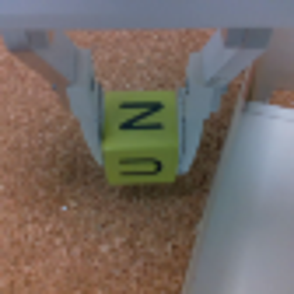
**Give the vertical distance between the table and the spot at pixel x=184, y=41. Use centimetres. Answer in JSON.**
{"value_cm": 0.0}

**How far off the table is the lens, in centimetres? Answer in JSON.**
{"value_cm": 19.9}

